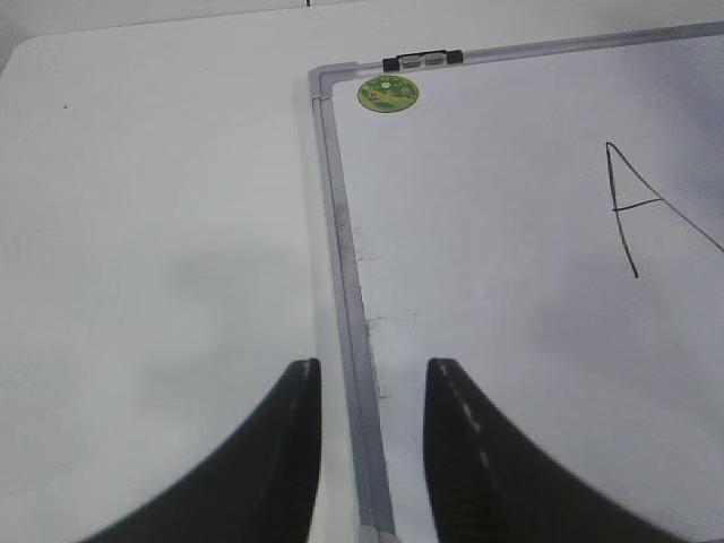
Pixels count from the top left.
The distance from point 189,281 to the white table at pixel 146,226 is 6.9 cm.
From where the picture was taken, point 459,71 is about 53.0 cm away.
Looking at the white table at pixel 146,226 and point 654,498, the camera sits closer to point 654,498.
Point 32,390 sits 34.9 cm from the camera.
